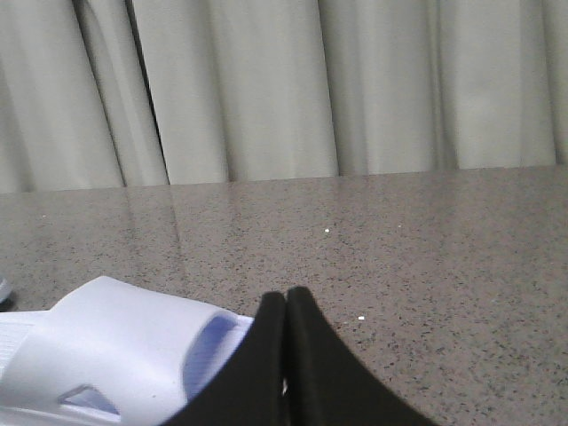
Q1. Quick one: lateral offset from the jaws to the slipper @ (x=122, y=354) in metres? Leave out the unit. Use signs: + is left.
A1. +0.08

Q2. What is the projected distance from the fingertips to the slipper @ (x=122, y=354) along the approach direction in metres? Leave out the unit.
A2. 0.07

